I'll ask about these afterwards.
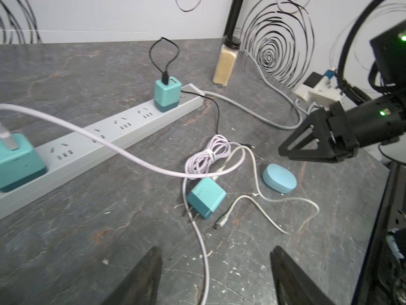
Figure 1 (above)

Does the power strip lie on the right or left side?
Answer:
left
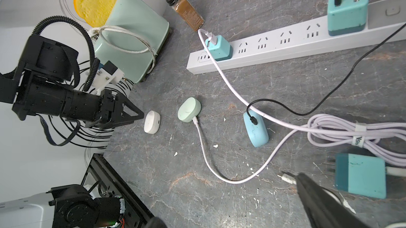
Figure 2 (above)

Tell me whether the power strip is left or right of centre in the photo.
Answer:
right
